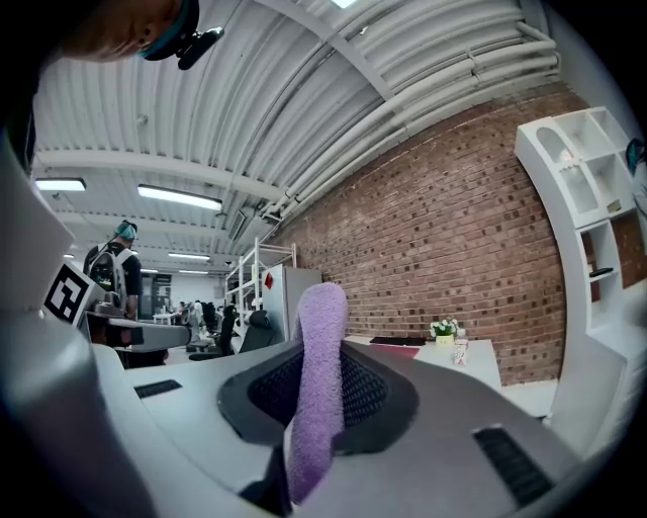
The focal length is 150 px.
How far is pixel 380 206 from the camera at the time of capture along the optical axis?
1.379m

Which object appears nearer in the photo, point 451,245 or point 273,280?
point 451,245

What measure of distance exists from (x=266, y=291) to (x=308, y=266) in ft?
2.336

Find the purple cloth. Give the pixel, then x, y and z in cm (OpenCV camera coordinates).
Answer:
[321,303], at (-0.1, 2.6, 10.2)

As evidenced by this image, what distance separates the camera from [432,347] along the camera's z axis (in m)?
0.828

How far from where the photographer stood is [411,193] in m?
1.154

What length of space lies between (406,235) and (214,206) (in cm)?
240.6

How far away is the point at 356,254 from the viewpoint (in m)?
1.557

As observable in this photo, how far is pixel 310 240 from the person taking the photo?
214.2 centimetres

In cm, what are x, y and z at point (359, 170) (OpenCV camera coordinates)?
(41.2, -110.5, 159.1)

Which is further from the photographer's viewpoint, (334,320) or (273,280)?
(273,280)

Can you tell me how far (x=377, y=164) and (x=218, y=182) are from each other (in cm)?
198.3

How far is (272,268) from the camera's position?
1563 millimetres

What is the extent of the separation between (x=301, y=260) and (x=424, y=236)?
1.650 meters

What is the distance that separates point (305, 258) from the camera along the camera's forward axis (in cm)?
220.2

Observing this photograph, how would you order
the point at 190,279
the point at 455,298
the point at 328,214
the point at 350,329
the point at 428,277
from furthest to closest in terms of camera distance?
the point at 190,279 > the point at 328,214 > the point at 350,329 > the point at 428,277 > the point at 455,298

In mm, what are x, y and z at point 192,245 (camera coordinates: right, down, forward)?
(-3720, -567, 3531)

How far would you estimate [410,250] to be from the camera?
1.152 m
